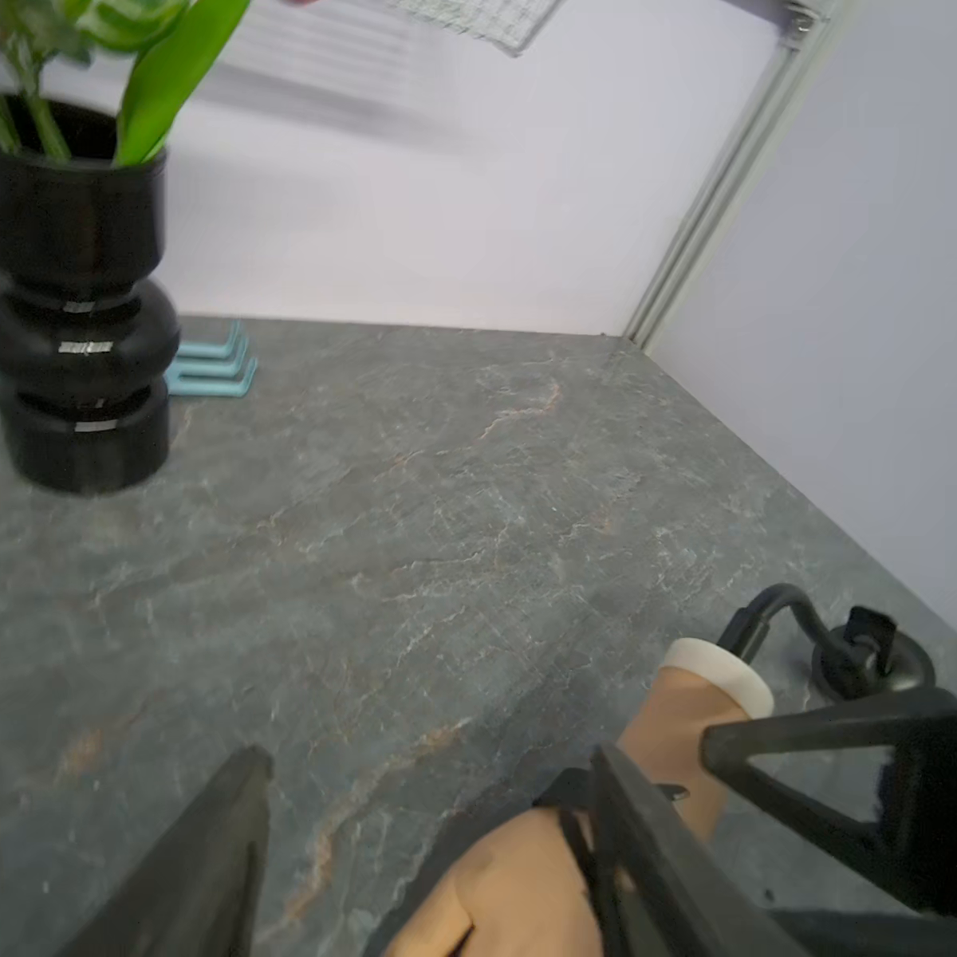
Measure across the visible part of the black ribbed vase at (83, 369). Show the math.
Physical size ~ 17.1 cm
Opposite edges: (51, 164), (103, 492)
Apparent size = sqrt((103 - 51)**2 + (492 - 164)**2) = 332 px
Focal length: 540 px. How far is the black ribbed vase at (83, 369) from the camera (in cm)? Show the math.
Distance from the camera = focal length * physical size / apparent size = 540 * 17.1 / 332 = 27.8 cm
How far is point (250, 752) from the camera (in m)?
0.10
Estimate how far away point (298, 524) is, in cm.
36.1
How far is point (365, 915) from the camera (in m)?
0.22
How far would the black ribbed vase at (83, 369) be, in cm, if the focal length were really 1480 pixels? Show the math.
Distance from the camera = focal length * physical size / apparent size = 1480 * 17.1 / 332 = 76.2 cm
